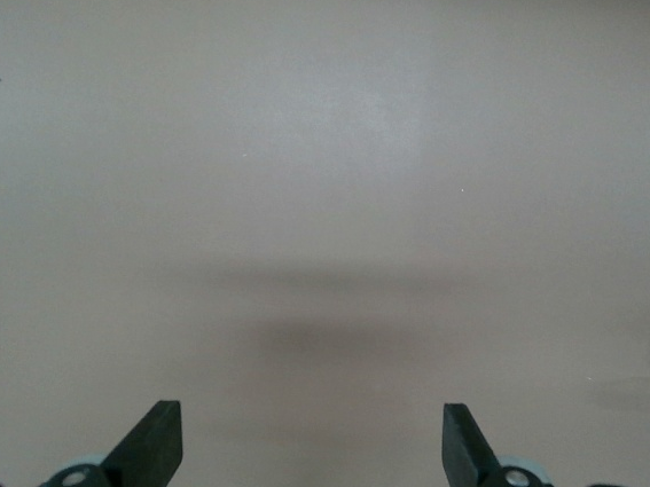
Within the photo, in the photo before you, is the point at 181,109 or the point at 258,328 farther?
the point at 258,328

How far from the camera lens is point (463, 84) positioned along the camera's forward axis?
1.735 ft

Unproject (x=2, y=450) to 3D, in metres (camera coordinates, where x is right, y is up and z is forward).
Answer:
(-0.444, -0.286, 0.625)

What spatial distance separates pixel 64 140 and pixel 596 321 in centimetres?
71.6

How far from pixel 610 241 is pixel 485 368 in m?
0.228

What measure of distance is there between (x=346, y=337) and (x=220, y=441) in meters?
0.229

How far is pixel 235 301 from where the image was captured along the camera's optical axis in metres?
0.581

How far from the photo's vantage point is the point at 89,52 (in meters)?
0.542

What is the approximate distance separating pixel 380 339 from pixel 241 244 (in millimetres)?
218

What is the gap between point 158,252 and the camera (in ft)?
1.888

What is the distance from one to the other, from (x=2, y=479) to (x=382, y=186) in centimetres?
66.0

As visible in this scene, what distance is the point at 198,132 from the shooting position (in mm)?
551

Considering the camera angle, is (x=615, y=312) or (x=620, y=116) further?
(x=615, y=312)

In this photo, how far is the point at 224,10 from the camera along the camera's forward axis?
52.9cm

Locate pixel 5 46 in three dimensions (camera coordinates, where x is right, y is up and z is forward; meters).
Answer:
(-0.384, 0.237, 0.546)

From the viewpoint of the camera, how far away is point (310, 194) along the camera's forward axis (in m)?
0.556

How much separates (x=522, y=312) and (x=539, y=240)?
9.6cm

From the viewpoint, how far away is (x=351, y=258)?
56.6 centimetres

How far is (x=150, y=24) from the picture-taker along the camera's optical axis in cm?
53.4

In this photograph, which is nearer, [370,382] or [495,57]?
[495,57]

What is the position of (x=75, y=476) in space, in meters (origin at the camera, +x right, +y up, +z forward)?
(-0.057, -0.054, 0.103)
